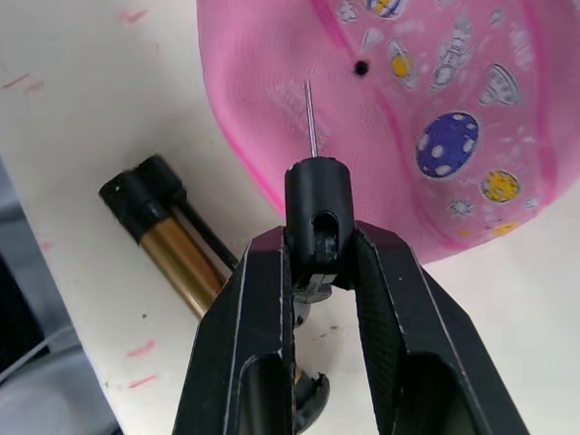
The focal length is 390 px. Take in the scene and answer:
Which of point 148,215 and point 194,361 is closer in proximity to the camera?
point 194,361

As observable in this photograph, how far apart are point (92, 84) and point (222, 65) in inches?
5.92

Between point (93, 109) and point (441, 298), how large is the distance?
26.8 cm

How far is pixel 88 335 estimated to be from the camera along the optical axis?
0.266 m

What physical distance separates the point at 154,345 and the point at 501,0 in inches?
10.30

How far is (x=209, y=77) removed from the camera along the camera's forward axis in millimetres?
164

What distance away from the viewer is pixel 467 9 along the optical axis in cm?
12.3

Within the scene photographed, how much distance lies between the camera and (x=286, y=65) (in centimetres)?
15.7

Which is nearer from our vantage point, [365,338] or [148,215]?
[365,338]

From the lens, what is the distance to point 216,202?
25.4 cm

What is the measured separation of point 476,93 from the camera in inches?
5.16

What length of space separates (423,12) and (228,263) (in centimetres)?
17.2

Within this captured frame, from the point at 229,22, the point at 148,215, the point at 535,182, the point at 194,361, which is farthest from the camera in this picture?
the point at 148,215

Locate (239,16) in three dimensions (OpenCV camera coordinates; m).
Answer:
(-0.021, -0.082, 0.156)

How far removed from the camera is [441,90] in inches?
5.44

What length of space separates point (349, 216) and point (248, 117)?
0.086 m

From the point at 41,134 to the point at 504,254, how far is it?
31.8cm

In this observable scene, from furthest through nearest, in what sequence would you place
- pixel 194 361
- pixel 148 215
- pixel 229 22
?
pixel 148 215, pixel 229 22, pixel 194 361

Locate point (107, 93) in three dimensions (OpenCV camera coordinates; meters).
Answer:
(-0.125, -0.086, 0.261)

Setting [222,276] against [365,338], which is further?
[222,276]

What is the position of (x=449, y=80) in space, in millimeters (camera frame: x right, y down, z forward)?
(56, -48, 136)

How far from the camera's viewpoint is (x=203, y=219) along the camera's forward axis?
254mm

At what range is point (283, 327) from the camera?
6.4 centimetres
